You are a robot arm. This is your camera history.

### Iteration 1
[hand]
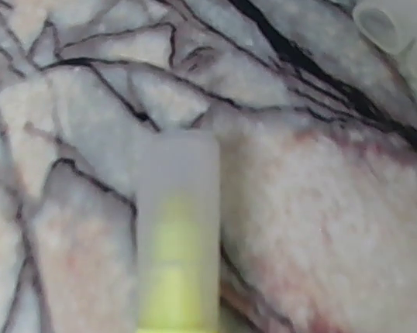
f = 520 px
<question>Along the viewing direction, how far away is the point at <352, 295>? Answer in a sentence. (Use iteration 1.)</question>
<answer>The camera's distance to the point at <352, 295> comes out to 4.1 inches.</answer>
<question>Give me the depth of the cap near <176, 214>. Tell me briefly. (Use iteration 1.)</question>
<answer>The depth of the cap near <176, 214> is 3.8 inches.</answer>

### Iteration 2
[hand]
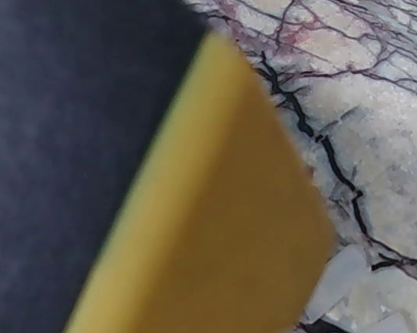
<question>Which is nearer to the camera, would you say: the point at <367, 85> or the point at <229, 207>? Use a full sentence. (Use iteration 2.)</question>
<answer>Between the point at <229, 207> and the point at <367, 85>, the nearer to the camera turns out to be the point at <229, 207>.</answer>
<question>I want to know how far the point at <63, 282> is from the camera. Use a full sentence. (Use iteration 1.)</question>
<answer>Looking through the camera, the point at <63, 282> is about 4.4 inches away.</answer>
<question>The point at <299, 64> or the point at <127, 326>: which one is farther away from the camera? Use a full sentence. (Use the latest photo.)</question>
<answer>Measured from the camera, the farther of the point at <299, 64> and the point at <127, 326> is the point at <299, 64>.</answer>
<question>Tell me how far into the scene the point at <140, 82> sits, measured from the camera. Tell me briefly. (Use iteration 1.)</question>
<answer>The depth of the point at <140, 82> is 4.9 inches.</answer>
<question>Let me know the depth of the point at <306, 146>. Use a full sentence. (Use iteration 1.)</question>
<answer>The point at <306, 146> has a depth from the camera of 4.5 inches.</answer>
